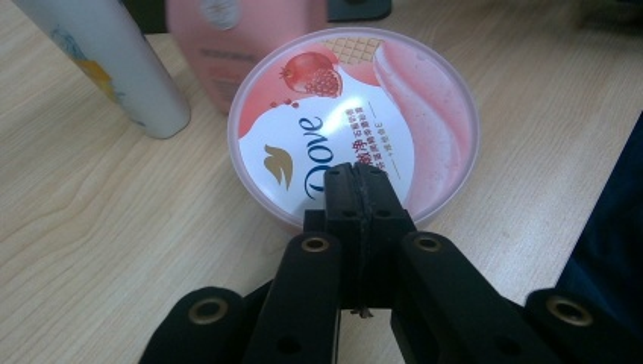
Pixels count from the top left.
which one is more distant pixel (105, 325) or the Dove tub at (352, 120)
Pixel (105, 325).
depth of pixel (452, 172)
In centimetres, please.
About 10.2 centimetres.
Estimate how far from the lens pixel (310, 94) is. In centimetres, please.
About 13.4 centimetres.
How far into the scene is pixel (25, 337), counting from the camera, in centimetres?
About 16.8 centimetres.
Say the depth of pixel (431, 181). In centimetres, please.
About 9.9 centimetres.
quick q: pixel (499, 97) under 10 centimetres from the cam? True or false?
False.
